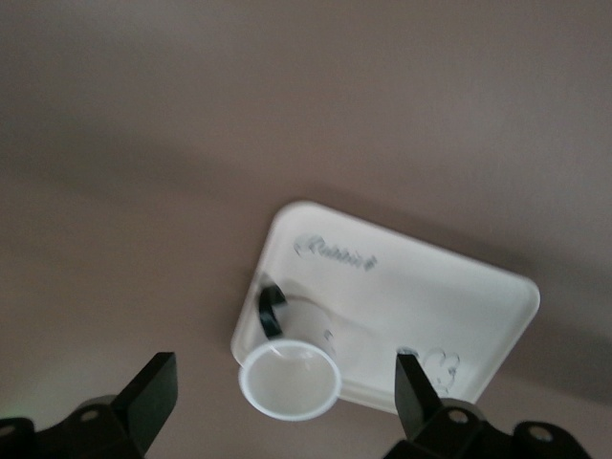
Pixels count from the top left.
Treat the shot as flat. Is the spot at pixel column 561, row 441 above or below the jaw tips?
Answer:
below
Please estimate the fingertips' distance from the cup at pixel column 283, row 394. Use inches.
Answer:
9.6 in
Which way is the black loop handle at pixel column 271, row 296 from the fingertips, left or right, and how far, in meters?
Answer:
0.027 m left
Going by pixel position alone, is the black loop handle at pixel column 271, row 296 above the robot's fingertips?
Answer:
yes
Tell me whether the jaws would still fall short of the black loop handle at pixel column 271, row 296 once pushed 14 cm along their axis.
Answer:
yes
